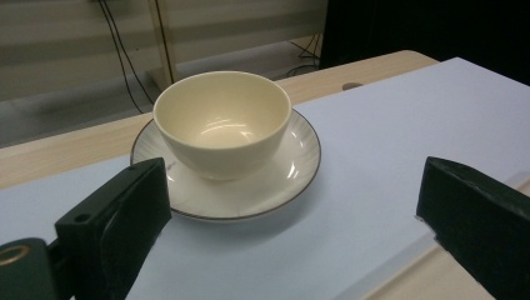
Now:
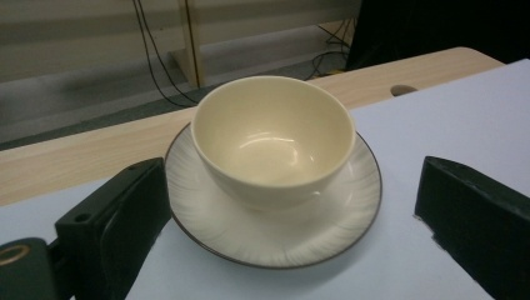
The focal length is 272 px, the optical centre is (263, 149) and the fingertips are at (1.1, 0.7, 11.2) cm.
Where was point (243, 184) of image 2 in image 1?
[197, 149]
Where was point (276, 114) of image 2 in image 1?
[230, 102]
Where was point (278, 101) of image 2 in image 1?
[230, 91]
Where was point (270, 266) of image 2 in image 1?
[223, 218]
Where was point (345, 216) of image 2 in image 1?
[292, 184]
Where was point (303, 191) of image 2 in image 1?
[250, 155]
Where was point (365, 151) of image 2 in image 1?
[309, 131]
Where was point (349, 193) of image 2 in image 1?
[297, 165]
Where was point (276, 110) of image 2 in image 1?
[230, 98]
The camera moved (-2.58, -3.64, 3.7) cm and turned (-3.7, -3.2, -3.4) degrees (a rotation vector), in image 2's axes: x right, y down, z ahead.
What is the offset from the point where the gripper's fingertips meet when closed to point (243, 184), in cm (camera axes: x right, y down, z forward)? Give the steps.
In image 1: (197, 149)
Lens distortion: small
With the camera's turn undone = (197, 149) rotated by (3.7, 3.2, 3.4) degrees = (213, 128)
Shift in y = 128 − 184 = -56 px
Pixels from centre = 128 − 149 = -21 px
Depth = (focal length × move down − pixels from centre × move ahead) / shift = (272 × (-3.64) − (-21) × 3.7) / (-56) = (-990.08 − (-77.7)) / (-56) = -912.38 / (-56) = 16.3 cm
Right of the camera = (x − centre x) × depth / focal length = (243 − 263) × 16.3 / 272 = -1.2 cm
Down from the camera = (y − centre y) × depth / focal length = (184 − 149) × 16.3 / 272 = 2.1 cm
Offset = (right, down, depth) − fingertips = (-1.2, 2.1, 16.3) − (1.1, 0.7, 11.2) = (-2.3, 1.4, 5.1) cm
Between the fingers? no
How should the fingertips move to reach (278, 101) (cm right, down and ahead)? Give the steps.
In image 1: (230, 91)
Lens distortion: small
With the camera's turn undone = (230, 91) rotated by (3.7, 3.2, 3.4) degrees = (249, 71)
Shift in y = 71 − 101 = -30 px
Pixels from centre = 71 − 149 = -78 px
Depth = (focal length × move down − pixels from centre × move ahead) / shift = (272 × (-3.64) − (-78) × 3.7) / (-30) = (-990.08 − (-288.6)) / (-30) = -701.48 / (-30) = 23.4 cm
Right of the camera = (x − centre x) × depth / focal length = (278 − 263) × 23.4 / 272 = 1.3 cm
Down from the camera = (y − centre y) × depth / focal length = (101 − 149) × 23.4 / 272 = -4.1 cm
Offset = (right, down, depth) − fingertips = (1.3, -4.1, 23.4) − (1.1, 0.7, 11.2) = (0.2, -4.8, 12.2) cm
Between the fingers? no
